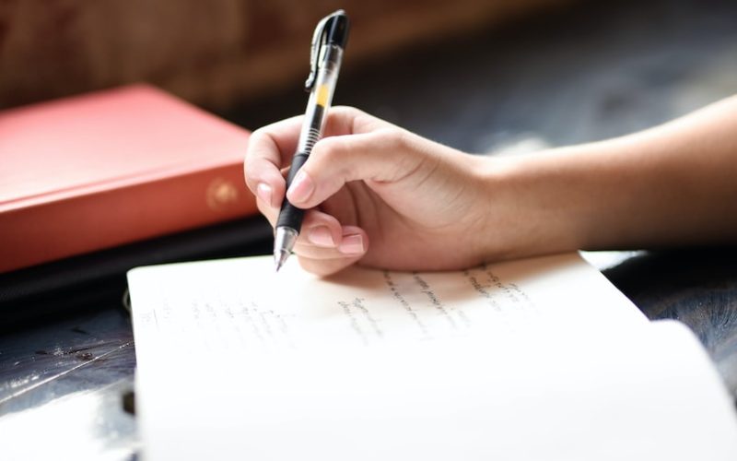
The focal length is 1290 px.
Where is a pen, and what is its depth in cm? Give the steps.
Pixel: (312, 120)
Endpoints: (277, 269), (340, 9)
Span in the image = √((340 - 277)² + (269 - 9)²) = 268 px
True span ≈ 13.4 cm
Distance from the camera = focal length · true span / span in the image = 1290 · 13.4 / 268 = 64.5 cm
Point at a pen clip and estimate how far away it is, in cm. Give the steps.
Pixel: (317, 47)
Endpoints: (305, 90), (335, 11)
Span in the image = √((335 - 305)² + (90 - 11)²) = 85 px
True span ≈ 4.3 cm
Distance from the camera = focal length · true span / span in the image = 1290 · 4.3 / 85 = 65.3 cm
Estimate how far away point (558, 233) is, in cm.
64.8
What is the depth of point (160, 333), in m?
0.571
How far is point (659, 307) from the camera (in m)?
0.608
